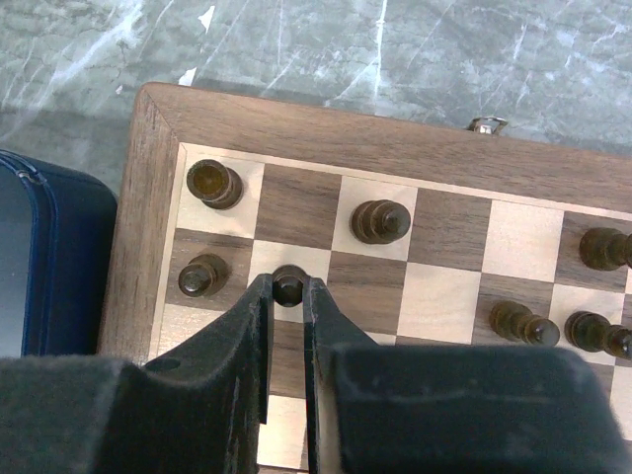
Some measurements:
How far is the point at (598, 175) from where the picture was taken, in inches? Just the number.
6.9
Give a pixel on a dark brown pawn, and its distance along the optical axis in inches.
(287, 279), 5.8 inches
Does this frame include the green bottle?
no
